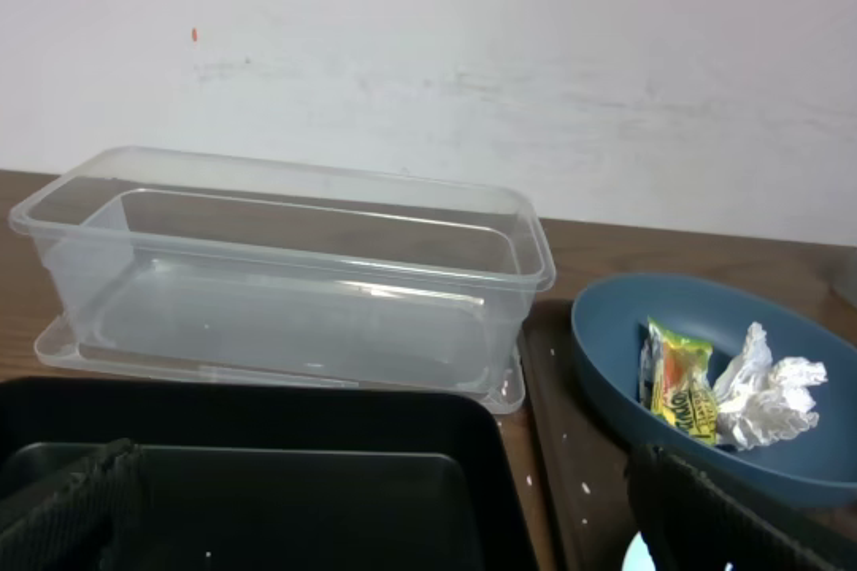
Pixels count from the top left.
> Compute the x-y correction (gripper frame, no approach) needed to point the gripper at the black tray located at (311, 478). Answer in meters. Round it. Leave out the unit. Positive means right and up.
(-0.04, -0.14)
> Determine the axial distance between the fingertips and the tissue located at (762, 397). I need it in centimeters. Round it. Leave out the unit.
19
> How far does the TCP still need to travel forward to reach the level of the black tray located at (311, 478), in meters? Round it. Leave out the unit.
0.13
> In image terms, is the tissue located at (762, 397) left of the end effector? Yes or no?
No
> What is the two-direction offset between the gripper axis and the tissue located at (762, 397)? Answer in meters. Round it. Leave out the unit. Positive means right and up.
(0.23, -0.13)
